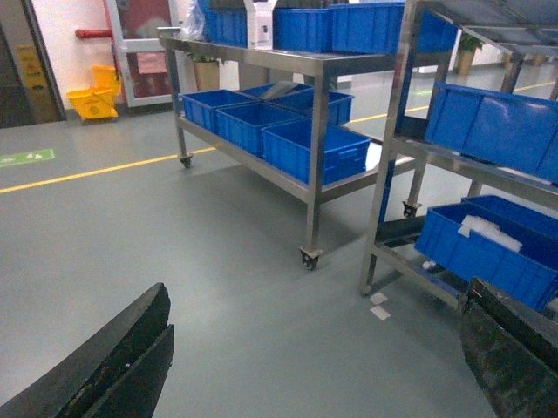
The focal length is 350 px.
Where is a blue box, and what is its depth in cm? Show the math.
Location: (508, 130)
Edge pixels: (491, 161), (505, 93)
Size in pixels = √((505 − 491)² + (161 − 93)²) = 69 px
True size ≈ 17.4 cm
Distance = focal length × true size ÷ size in pixels = 350 × 17.4 ÷ 69 = 88.3 cm
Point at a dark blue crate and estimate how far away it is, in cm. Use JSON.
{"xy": [241, 124], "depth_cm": 181.6}
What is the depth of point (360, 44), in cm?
143.0
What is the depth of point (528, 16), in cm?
90.3
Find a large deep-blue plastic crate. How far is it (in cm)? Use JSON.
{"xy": [526, 273], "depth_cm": 101.4}
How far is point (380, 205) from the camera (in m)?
1.24
